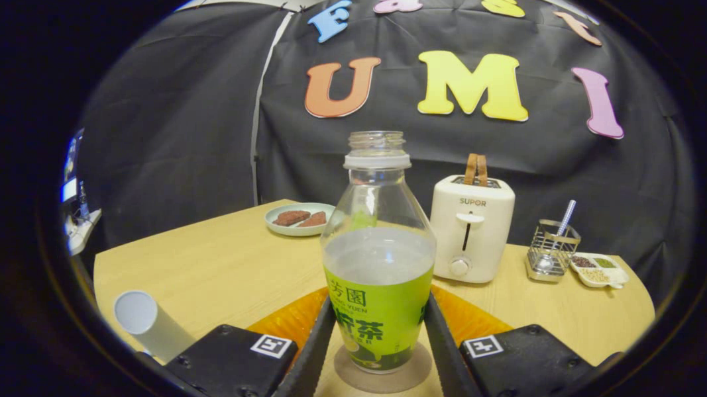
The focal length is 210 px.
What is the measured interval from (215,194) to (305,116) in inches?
21.29

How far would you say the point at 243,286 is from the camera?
0.28m

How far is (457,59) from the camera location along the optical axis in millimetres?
443

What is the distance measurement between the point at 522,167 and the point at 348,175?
0.52 m

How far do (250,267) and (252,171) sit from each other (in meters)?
0.72

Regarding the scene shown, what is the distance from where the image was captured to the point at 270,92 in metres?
0.83

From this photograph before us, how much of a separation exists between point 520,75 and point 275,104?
0.93 m

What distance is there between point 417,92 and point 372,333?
0.65 metres

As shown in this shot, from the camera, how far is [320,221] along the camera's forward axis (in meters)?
0.54

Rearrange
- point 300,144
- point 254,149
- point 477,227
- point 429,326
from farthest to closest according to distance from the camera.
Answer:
point 254,149
point 300,144
point 477,227
point 429,326

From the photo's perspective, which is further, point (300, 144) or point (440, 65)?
point (300, 144)

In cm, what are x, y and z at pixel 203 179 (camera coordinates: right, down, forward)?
(-64.7, -9.7, 73.8)

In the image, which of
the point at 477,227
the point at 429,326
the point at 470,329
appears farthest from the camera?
the point at 477,227

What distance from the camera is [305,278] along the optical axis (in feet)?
1.06

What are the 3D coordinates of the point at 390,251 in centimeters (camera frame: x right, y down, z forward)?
(1.7, 2.8, 9.5)

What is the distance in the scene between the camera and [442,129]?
51.7 centimetres

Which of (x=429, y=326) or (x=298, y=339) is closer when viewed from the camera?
(x=298, y=339)

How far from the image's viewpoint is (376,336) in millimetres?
101

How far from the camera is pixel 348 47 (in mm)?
626

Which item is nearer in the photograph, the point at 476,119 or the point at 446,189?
the point at 446,189

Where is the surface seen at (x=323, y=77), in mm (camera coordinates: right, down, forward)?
(-137, -539, 694)

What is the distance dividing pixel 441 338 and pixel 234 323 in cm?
25.7

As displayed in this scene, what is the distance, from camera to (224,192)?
0.83 metres
